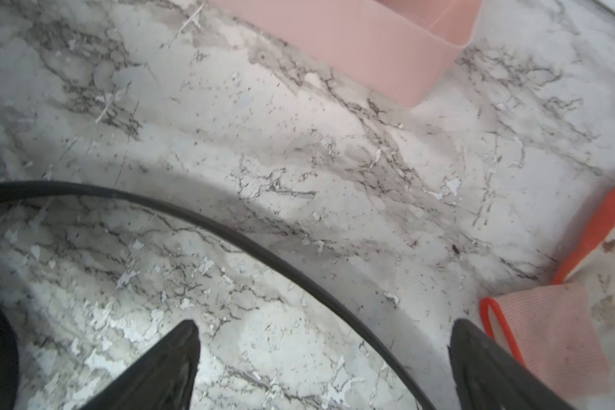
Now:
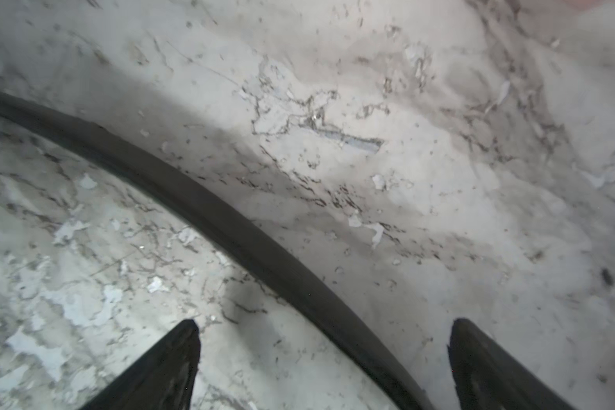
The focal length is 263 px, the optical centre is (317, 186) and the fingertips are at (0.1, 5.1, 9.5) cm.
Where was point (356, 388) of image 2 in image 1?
[320, 348]
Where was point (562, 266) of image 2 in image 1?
[429, 247]
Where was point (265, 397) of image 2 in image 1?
[263, 366]
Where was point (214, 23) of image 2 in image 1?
[210, 141]
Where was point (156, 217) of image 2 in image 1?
[183, 260]
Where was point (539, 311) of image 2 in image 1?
[422, 277]
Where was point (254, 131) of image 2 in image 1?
[240, 197]
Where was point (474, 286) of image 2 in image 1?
[382, 268]
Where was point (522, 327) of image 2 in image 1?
[414, 288]
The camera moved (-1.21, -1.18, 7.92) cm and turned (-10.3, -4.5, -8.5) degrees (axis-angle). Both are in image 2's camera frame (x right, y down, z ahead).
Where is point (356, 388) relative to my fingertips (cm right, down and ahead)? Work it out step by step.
In image 1: (320, 348)
Lens distortion: small
With the camera's turn undone = (320, 348) rotated by (10.3, 4.5, 8.5) degrees = (321, 289)
Shift in y = 289 - 388 = -99 px
Pixels from centre = 289 - 186 = 103 px
Depth = (focal length * move down - pixels from centre * move ahead) / shift = (263 * (-1.18) - 103 * 7.92) / (-99) = (-310.34 - 815.76) / (-99) = -1126.1 / (-99) = 11.4 cm
Right of the camera: about 1.7 cm
Down from the camera: about 8.2 cm
Offset = (right, down, depth) - fingertips = (1.7, 8.2, 11.4) - (0.1, 5.1, 9.5) = (1.6, 3.1, 1.9) cm
Between the fingers? no
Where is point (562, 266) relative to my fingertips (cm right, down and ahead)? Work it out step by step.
In image 1: (429, 247)
Lens distortion: small
With the camera's turn undone = (429, 247) rotated by (10.3, 4.5, 8.5) degrees = (443, 217)
Shift in x = 443 - 562 = -119 px
Pixels from centre = 443 - 317 = 126 px
Depth = (focal length * move right - pixels from centre * move ahead) / shift = (263 * (-1.21) - 126 * 7.92) / (-119) = (-318.23 - 997.92) / (-119) = -1316.15 / (-119) = 11.1 cm
Right of the camera: about 10.4 cm
Down from the camera: about 3.2 cm
Offset = (right, down, depth) - fingertips = (10.4, 3.2, 11.1) - (0.1, 5.1, 9.5) = (10.3, -1.9, 1.6) cm
Between the fingers? no
